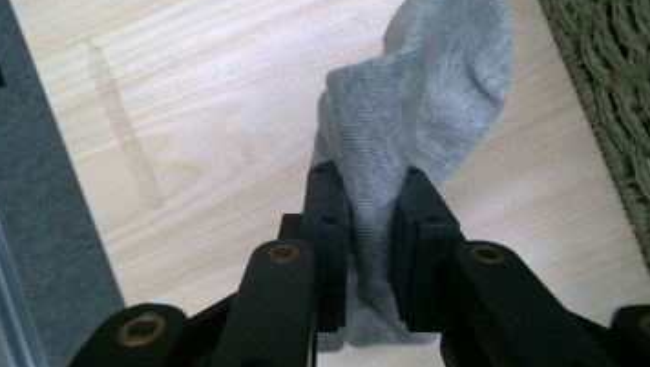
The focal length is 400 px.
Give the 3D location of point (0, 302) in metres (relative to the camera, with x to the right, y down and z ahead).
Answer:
(-0.689, 0.253, 0.849)

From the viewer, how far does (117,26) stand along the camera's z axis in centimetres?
19.8

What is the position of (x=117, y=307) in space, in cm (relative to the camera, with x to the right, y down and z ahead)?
(-44.0, 26.4, 84.3)

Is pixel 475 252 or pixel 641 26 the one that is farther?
pixel 641 26

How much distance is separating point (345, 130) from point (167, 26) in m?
0.144

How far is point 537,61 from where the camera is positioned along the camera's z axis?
0.588 ft

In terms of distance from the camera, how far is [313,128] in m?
0.187

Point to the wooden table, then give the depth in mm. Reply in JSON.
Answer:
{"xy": [214, 86], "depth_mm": 192}

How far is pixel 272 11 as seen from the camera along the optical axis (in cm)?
19.1

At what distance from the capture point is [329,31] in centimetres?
18.8

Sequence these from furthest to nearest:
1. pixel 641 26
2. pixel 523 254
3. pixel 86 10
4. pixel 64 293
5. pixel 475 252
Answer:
pixel 64 293 → pixel 86 10 → pixel 523 254 → pixel 641 26 → pixel 475 252

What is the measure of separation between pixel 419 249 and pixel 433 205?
0.013 m

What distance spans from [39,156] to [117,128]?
845 mm

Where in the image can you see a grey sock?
(413,114)

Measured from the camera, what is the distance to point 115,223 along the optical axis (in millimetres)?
195

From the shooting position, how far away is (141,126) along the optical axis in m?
0.195

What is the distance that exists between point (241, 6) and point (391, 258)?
14.9 cm

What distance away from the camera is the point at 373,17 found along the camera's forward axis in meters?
0.186

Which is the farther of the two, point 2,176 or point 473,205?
point 2,176
